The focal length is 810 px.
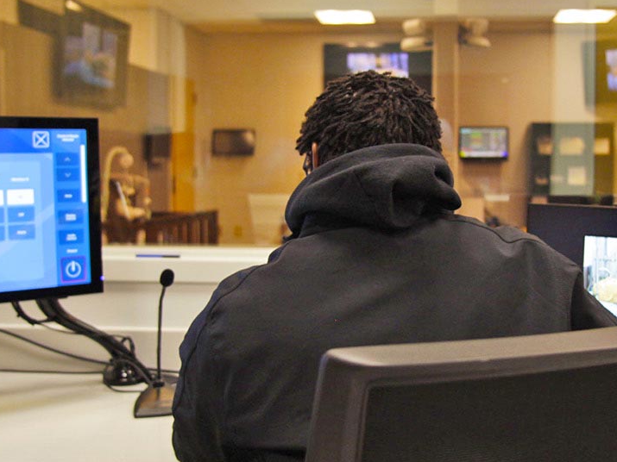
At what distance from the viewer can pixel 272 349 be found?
81 centimetres

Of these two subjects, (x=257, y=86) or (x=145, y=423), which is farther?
(x=257, y=86)

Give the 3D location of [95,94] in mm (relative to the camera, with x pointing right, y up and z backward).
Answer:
(-1409, 904, -5566)

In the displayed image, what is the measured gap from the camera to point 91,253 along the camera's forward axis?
1.59 metres

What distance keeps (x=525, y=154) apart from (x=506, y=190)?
48 cm

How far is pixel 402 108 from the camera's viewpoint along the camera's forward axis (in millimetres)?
1008

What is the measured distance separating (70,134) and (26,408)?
1.67ft

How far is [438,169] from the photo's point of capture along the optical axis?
902 mm

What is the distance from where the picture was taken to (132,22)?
601cm

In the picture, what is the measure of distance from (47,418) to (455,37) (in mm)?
4319

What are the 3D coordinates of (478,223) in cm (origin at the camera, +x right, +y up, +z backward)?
(20, 1, -93)

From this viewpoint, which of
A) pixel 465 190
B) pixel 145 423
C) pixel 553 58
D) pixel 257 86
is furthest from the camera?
pixel 257 86

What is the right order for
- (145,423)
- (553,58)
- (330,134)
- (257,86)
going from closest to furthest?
1. (330,134)
2. (145,423)
3. (553,58)
4. (257,86)

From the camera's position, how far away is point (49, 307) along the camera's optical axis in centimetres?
165

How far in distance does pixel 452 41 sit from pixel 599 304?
14.7ft

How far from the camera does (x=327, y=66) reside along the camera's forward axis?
6.13 metres

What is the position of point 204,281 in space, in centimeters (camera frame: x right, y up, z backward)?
(-23, -11, -181)

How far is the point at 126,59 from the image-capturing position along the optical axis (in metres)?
5.86

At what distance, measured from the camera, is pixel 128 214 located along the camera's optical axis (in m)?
4.20

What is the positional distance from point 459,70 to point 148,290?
12.6ft

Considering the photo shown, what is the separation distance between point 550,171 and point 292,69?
229 centimetres

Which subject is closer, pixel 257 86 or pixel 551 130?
pixel 551 130
